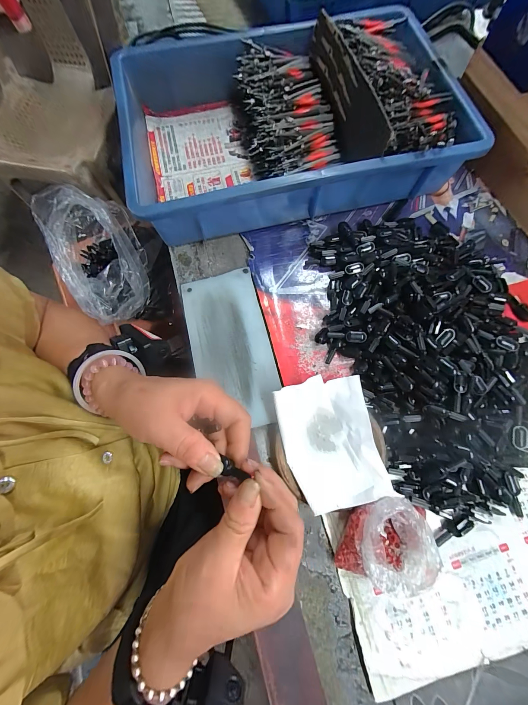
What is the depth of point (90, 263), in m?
0.409
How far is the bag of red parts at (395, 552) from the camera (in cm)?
24.8
